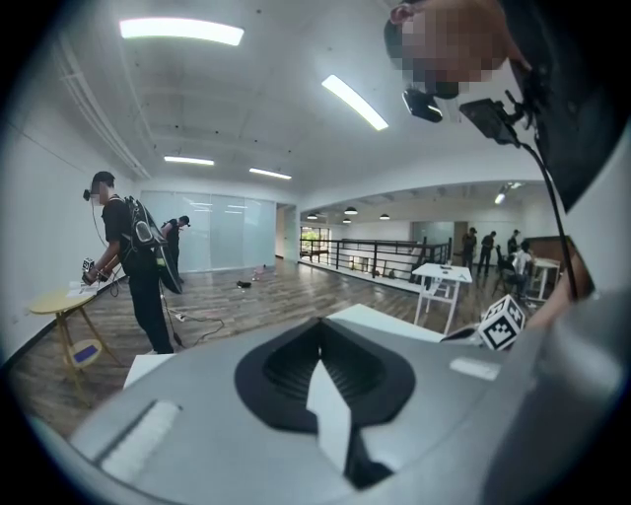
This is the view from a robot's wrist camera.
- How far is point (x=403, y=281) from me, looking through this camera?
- Approximately 312.4 cm
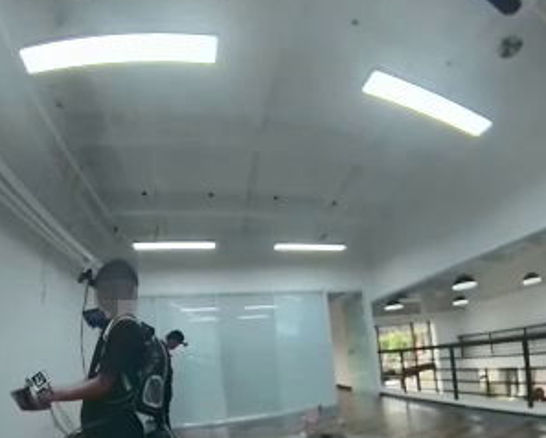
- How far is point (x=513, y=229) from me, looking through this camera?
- Approximately 248.1 cm
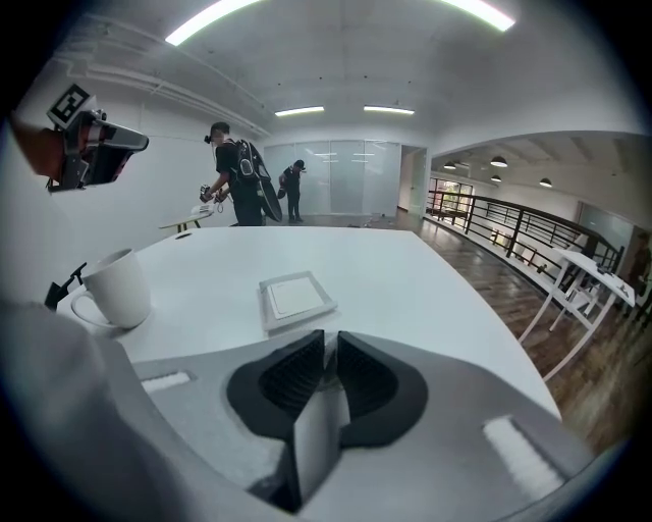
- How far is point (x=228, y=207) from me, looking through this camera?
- Approximately 313.3 cm
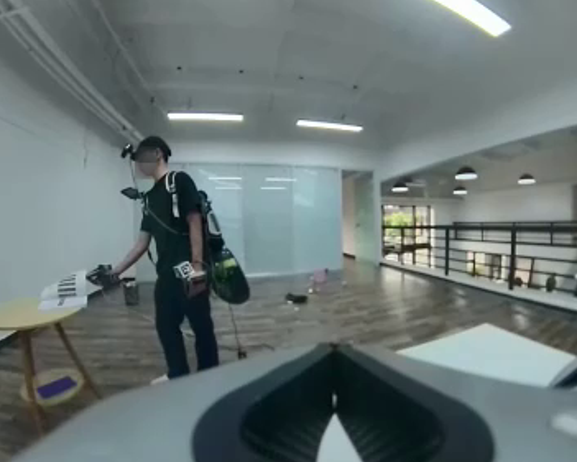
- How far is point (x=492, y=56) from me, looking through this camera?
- Approximately 226.7 cm
